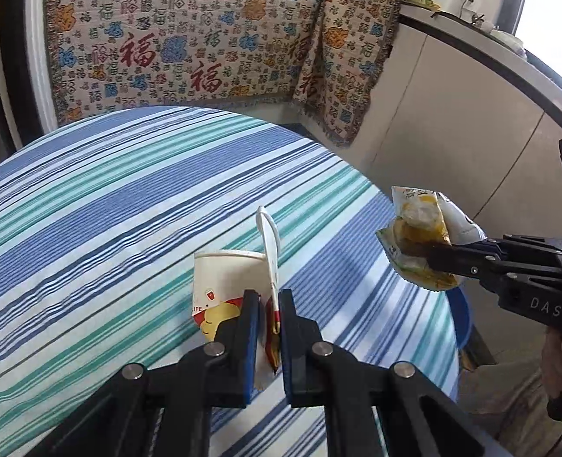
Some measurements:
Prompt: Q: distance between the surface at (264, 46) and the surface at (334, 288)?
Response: approx. 92.8 cm

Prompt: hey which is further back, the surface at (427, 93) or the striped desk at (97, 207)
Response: the surface at (427, 93)

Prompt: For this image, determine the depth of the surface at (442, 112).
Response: approx. 62.7 cm

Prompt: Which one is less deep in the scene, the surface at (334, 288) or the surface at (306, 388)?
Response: the surface at (306, 388)

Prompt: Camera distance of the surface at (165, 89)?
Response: approx. 76.6 cm

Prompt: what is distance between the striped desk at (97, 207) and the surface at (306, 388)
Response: approx. 28.4 cm

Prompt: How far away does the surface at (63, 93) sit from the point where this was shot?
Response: approx. 54.8 cm

